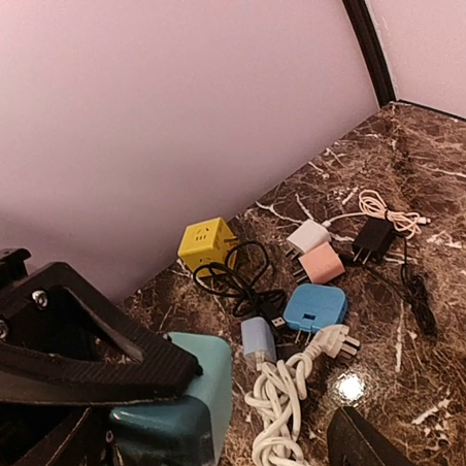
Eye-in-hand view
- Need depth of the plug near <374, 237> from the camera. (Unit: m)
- The camera is 0.380m from the plug near <374, 237>.
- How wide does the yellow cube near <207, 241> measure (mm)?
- About 84mm, judging by the image.
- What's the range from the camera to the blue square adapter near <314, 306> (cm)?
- Close to 37.5cm.
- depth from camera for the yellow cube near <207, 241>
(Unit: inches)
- It's roughly 18.7in from the lens.
